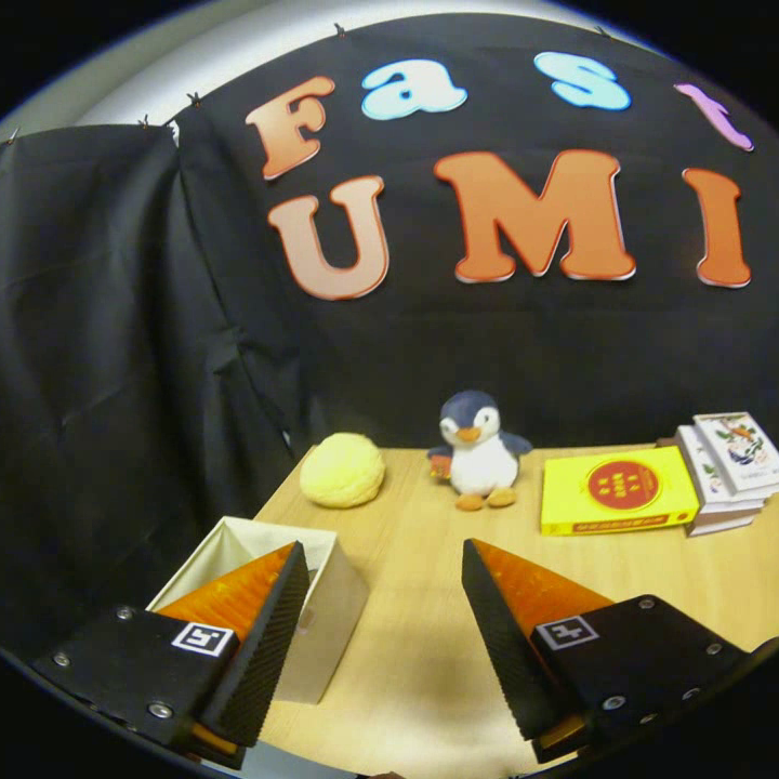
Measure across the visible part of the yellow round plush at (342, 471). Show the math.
Physical size ≈ 17.0 cm
Opposite edges: (296, 471), (385, 471)
Size in the image = 385 − 296 = 89 px
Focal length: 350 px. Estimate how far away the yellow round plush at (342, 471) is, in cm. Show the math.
Depth = focal length × physical size ÷ size in the image = 350 × 17.0 ÷ 89 = 66.9 cm
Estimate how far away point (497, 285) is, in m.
0.67
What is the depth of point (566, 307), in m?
0.63
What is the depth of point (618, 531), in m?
0.45
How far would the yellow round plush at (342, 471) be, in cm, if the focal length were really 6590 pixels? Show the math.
Depth = focal length × physical size ÷ size in the image = 6590 × 17.0 ÷ 89 = 1258.8 cm
